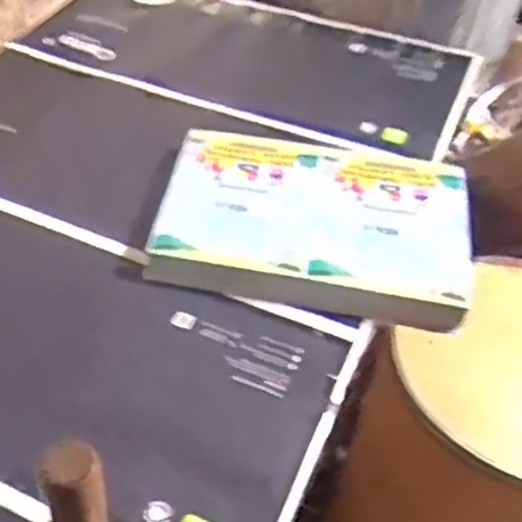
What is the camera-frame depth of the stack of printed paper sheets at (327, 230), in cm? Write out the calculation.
Edges: (157, 209), (472, 261)
Real size across the line of sight ≈ 33.3 cm
Apparent size = √((472 - 157)² + (261 - 209)²) = 319 px
Focal length ≈ 730 px
Distance = focal length × real size / apparent size = 730 × 33.3 / 319 = 76.2 cm
